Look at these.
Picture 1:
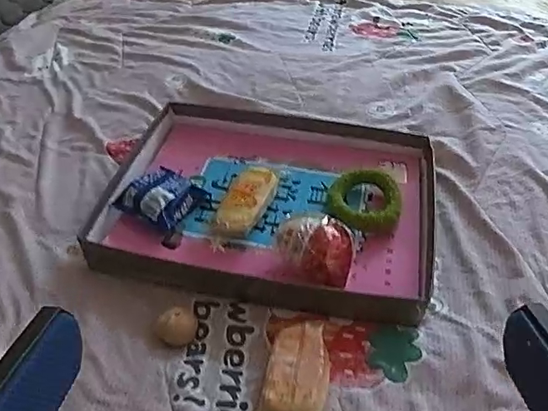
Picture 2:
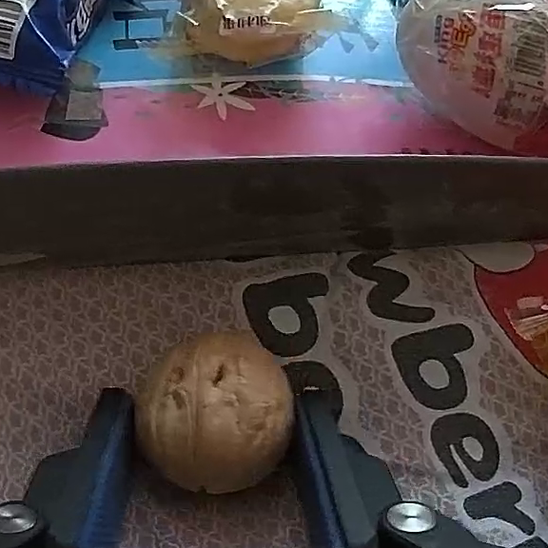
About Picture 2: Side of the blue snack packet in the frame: left.
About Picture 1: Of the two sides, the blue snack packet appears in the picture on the left.
